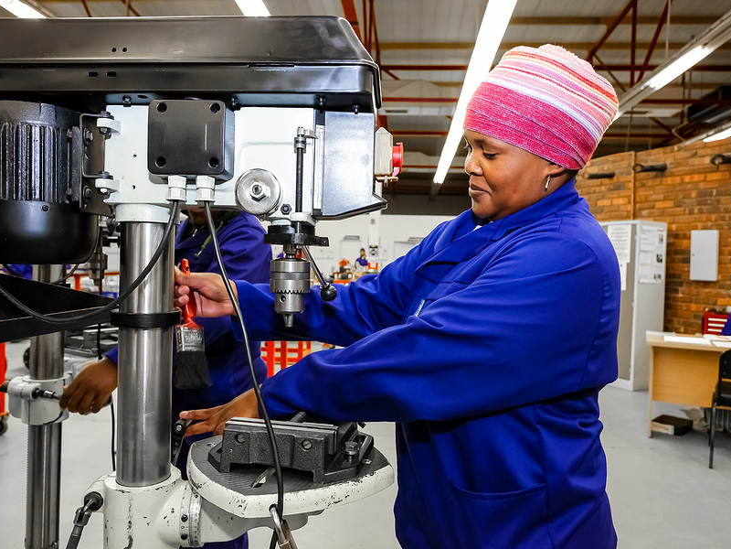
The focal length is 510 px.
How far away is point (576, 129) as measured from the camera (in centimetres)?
86

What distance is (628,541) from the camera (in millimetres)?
2259

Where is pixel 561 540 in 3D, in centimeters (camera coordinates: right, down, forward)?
(31, 42, 81)

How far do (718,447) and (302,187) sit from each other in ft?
13.2

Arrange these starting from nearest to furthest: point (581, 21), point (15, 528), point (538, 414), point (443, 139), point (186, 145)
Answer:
1. point (186, 145)
2. point (538, 414)
3. point (15, 528)
4. point (581, 21)
5. point (443, 139)

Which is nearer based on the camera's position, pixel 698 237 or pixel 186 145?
pixel 186 145

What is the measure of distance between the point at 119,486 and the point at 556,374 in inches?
24.0

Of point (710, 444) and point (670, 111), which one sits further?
point (670, 111)

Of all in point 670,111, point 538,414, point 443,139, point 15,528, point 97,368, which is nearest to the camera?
point 538,414

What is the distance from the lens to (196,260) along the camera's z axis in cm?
143

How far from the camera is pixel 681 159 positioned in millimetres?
5981

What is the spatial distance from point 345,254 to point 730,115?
193 inches

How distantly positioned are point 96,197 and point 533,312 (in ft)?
1.99

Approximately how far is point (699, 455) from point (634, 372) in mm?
1754

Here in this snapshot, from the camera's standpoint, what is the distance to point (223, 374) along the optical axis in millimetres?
1399

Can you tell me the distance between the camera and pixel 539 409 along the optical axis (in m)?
0.79

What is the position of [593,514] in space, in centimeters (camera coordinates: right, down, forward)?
(38, 40, 85)

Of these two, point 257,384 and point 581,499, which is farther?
point 581,499

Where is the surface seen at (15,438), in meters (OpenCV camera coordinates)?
(-2.24, 1.05, 3.22)

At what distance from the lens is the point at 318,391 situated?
72 centimetres

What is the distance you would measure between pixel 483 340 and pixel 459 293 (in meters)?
0.08

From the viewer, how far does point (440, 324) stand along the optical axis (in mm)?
690

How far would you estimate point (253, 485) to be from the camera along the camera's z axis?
588 mm
